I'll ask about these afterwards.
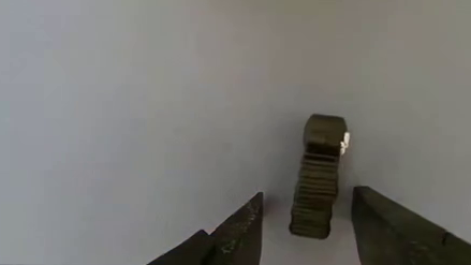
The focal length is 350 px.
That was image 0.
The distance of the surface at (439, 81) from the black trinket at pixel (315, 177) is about 49 mm.
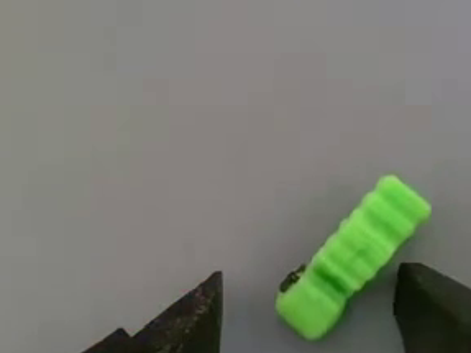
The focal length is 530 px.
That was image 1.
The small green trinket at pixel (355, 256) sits 102 mm from the camera.
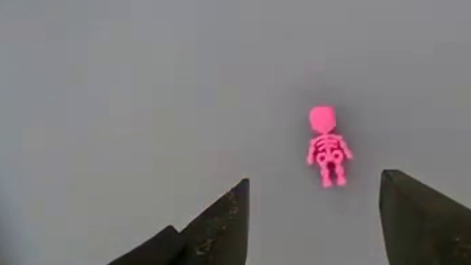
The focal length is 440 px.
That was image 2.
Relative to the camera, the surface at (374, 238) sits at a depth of 193 mm.
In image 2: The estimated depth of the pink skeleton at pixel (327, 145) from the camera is 185 mm.
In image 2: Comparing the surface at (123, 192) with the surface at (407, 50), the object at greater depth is the surface at (123, 192).
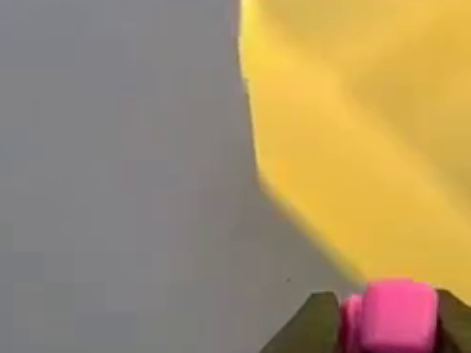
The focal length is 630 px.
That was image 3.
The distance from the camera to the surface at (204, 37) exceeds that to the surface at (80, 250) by 46 mm.
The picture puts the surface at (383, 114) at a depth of 210 mm.
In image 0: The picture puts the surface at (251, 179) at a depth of 108 mm.
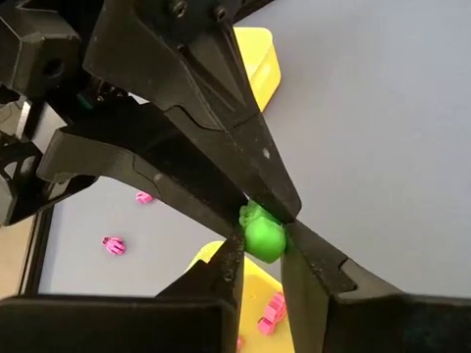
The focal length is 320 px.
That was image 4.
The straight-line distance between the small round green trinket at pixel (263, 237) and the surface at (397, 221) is 200 mm.
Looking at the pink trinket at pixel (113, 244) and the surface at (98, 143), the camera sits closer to the surface at (98, 143).
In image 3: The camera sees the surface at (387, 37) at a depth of 219 mm.
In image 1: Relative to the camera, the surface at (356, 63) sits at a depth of 122 mm.
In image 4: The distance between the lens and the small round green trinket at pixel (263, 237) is 95 mm.
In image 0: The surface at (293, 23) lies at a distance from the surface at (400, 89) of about 38 mm.
